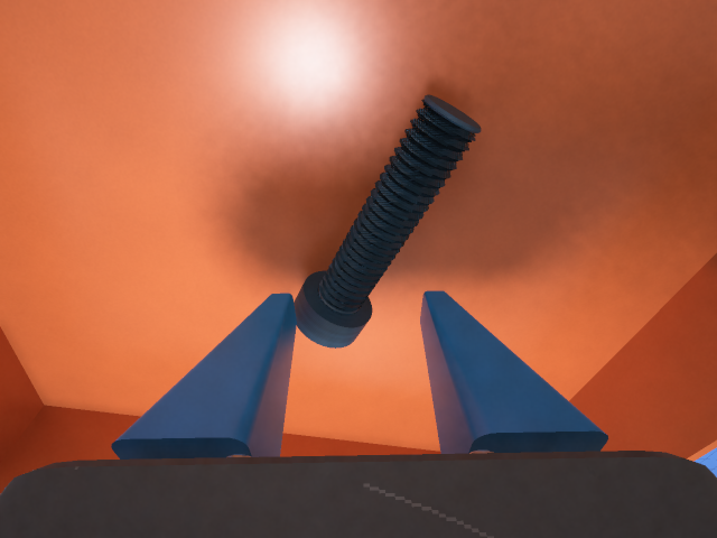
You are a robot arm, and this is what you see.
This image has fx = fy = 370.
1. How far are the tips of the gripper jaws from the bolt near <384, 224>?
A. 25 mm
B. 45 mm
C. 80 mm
A
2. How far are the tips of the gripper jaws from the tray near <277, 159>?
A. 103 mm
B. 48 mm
B
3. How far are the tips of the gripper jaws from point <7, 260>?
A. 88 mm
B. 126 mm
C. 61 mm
B
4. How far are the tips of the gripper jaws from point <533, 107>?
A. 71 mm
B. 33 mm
A
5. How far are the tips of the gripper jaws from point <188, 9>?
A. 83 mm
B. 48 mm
A
